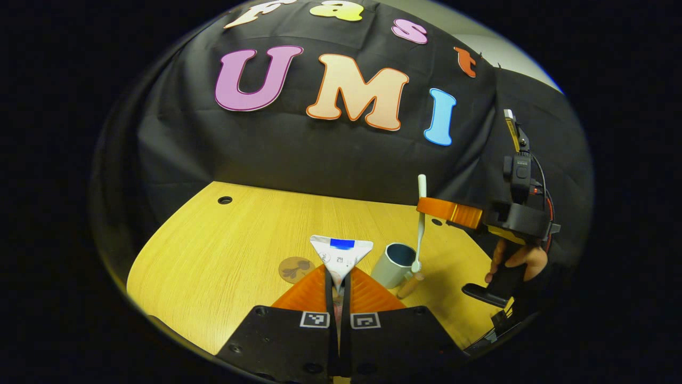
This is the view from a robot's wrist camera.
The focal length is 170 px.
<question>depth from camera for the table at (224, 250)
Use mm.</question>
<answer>318 mm</answer>
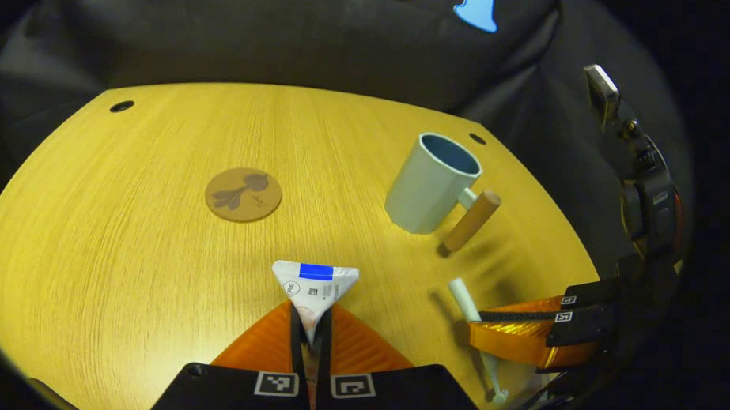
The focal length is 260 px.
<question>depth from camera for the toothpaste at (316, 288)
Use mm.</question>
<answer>136 mm</answer>
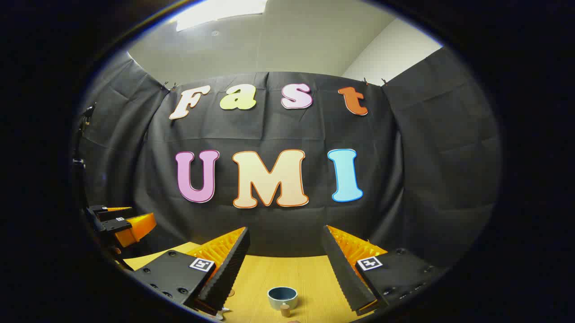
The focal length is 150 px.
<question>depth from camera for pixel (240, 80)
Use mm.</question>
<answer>844 mm</answer>
